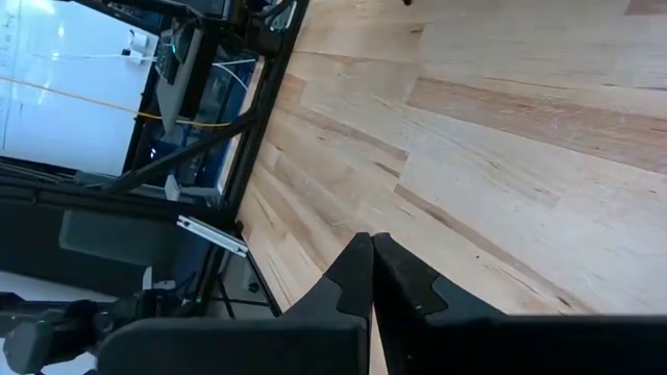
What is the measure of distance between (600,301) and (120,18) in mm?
2931

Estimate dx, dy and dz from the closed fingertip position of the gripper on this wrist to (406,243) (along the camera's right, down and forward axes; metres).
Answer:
(0.053, 0.032, 0.208)

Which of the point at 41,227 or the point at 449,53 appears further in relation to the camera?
the point at 41,227

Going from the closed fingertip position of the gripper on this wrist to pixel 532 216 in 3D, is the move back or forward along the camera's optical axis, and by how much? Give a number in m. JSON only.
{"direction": "forward", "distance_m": 0.121}

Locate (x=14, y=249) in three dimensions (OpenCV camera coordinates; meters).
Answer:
(-2.137, 0.392, 2.190)

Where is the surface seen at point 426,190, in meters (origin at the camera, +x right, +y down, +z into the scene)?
(0.080, 0.000, 0.310)

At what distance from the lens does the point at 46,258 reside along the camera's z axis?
226.9 cm

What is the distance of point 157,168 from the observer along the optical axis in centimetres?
59.9

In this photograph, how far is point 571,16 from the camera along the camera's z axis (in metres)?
0.235

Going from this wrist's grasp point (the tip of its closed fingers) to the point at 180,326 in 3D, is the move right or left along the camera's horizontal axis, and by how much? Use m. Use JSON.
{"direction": "left", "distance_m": 0.027}

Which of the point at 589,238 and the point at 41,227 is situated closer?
the point at 589,238

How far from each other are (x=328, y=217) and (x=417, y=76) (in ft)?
0.646

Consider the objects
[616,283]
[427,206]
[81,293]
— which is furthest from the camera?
[81,293]

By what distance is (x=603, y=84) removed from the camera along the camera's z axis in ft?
0.691

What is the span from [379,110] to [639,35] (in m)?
0.229

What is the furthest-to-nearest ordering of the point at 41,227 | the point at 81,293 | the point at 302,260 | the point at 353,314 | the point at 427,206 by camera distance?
the point at 81,293 > the point at 41,227 > the point at 302,260 > the point at 427,206 > the point at 353,314

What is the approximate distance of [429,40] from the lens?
34.4cm

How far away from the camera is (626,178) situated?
7.59 inches

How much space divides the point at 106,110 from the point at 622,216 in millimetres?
3067

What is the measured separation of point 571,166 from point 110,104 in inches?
118.77

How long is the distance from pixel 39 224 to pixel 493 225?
2.826 metres

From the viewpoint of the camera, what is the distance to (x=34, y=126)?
2347mm

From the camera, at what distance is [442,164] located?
30.1cm

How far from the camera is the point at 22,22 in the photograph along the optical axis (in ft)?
7.002

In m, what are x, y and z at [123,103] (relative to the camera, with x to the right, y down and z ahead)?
(-1.639, -0.652, 2.531)

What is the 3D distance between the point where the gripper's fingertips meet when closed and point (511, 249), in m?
0.172

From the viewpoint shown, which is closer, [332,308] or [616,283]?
[332,308]
